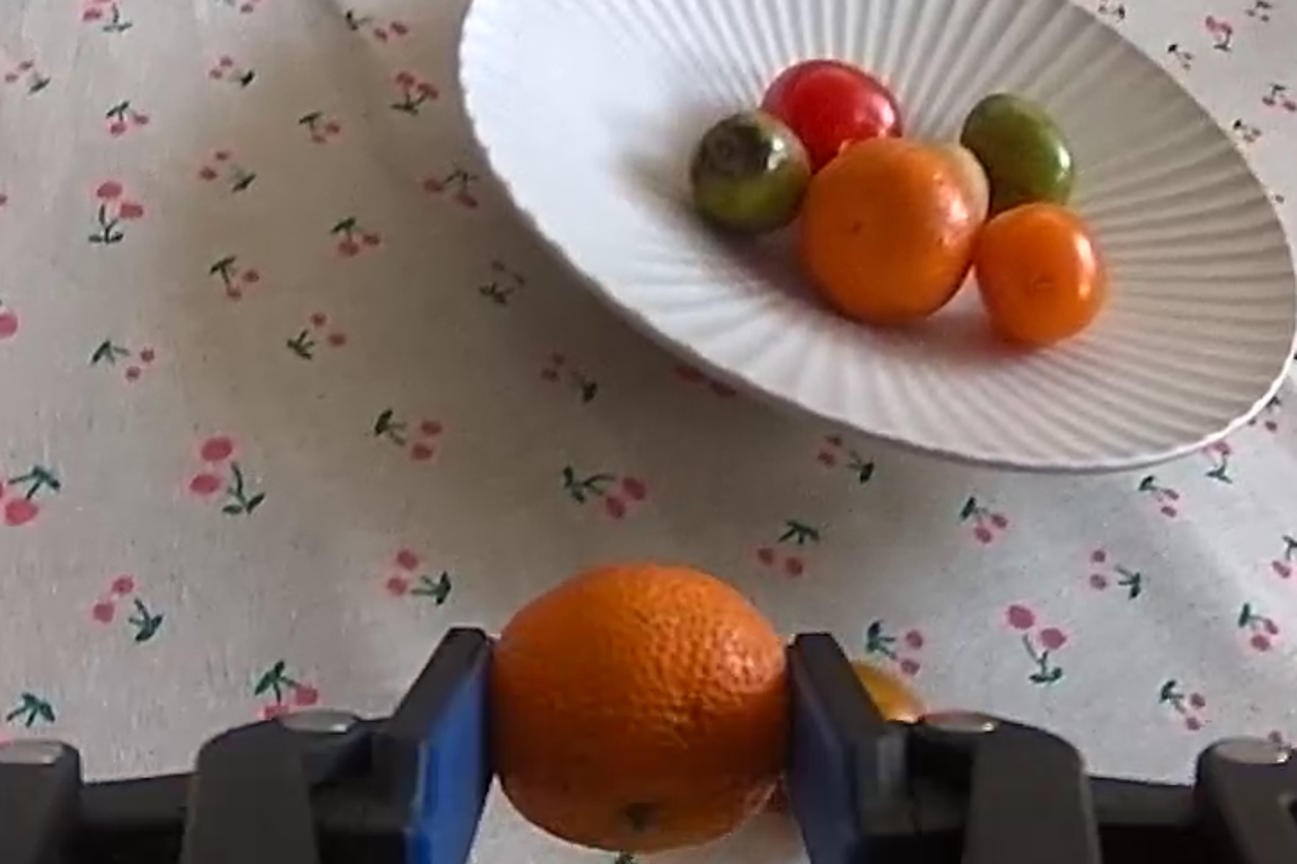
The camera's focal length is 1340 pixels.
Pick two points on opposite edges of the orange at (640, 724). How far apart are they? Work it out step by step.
Physical size ≈ 3.3 cm
Endpoints: (635, 565), (645, 857)
Size in pixels = √((645 - 635)² + (857 - 565)²) = 292 px
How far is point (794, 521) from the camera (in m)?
0.277
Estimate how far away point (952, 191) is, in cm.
29.9
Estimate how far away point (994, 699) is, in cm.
25.6
